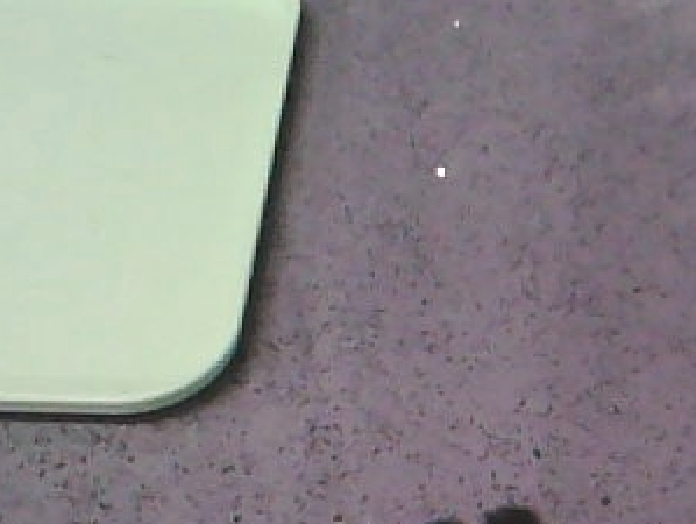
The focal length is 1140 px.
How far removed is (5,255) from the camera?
429 millimetres

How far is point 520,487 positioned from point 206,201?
0.564ft

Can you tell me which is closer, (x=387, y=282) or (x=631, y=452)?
(x=631, y=452)

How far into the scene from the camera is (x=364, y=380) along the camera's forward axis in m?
0.39

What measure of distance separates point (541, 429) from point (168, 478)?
0.12 m

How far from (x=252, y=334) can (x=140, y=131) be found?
0.397ft

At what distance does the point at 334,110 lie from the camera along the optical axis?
0.49 metres

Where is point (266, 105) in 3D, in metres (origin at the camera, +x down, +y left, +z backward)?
(-0.066, 0.034, -0.492)

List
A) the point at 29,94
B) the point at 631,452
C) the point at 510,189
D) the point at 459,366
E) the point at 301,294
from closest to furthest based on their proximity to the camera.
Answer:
the point at 631,452 → the point at 459,366 → the point at 301,294 → the point at 510,189 → the point at 29,94

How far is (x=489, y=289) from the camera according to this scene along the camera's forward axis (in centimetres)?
41.5

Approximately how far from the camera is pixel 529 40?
1.740 feet

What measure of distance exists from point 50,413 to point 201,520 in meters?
0.07

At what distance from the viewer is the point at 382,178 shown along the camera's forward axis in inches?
18.14

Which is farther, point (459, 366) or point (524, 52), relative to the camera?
point (524, 52)

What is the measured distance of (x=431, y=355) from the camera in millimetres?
394

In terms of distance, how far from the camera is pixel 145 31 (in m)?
0.53

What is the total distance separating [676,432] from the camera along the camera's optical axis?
368 millimetres

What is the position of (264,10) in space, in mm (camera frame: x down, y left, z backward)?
(-116, 38, -543)

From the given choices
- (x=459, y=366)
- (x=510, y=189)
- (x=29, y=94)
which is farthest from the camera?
(x=29, y=94)

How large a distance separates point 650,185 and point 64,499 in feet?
0.83

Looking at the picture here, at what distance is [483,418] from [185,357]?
0.10 m

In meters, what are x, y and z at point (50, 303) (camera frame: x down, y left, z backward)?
(0.015, 0.102, -0.412)
